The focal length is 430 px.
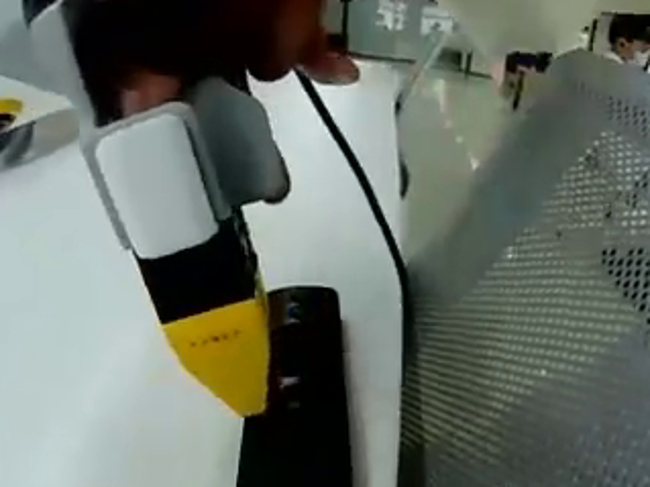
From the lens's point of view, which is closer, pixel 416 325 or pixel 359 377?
pixel 359 377

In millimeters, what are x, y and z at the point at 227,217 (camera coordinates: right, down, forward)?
(-20, -6, 89)

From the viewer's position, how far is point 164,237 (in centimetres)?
8.4

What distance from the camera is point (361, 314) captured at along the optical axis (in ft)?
0.69

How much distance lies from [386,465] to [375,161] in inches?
12.67

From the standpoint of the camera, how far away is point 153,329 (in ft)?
0.63

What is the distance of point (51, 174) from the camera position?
1.258ft

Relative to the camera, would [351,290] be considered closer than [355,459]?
No

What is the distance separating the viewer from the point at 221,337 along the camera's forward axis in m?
0.10

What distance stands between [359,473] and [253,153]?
0.364 ft

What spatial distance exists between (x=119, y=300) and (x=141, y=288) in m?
0.01

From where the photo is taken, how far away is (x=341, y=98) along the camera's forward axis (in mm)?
700

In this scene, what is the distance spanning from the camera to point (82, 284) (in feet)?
0.72

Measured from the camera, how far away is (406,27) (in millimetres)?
5224

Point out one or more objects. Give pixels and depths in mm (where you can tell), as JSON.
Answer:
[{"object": "black remote control", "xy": [292, 471], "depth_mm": 115}, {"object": "black cable", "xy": [371, 202]}]

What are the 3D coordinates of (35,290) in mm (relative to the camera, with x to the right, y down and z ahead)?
(-171, 21, 214)

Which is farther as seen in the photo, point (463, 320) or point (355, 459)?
point (463, 320)

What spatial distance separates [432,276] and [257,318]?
0.14 metres
